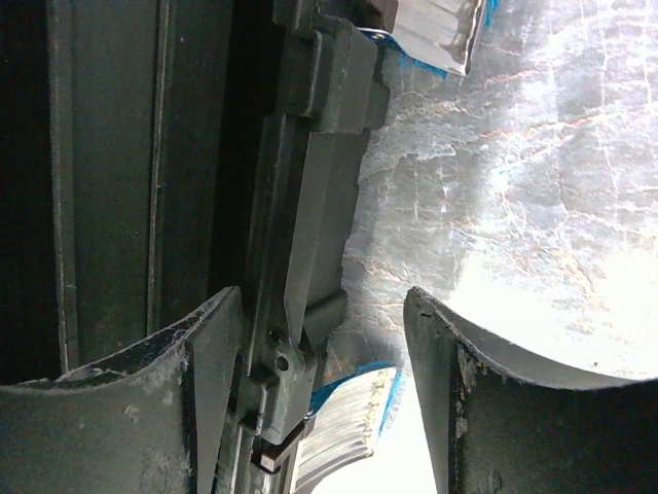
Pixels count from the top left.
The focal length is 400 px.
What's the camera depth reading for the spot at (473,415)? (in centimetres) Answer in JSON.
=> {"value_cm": 8.2}
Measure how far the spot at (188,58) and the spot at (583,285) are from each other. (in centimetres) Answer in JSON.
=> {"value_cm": 19.2}
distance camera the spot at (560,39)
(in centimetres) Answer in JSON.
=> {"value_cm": 17.9}
